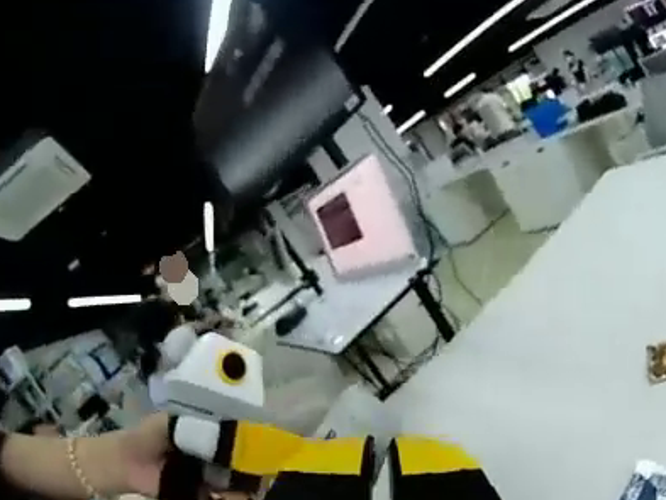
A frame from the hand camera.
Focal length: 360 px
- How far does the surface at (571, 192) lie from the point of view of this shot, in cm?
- About 219 cm
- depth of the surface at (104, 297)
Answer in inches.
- About 167 in
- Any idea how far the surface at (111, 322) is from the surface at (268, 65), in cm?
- About 486 cm
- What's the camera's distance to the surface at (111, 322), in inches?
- About 167 in
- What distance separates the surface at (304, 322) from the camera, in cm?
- About 82 cm
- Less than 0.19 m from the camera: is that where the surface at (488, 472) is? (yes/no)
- No
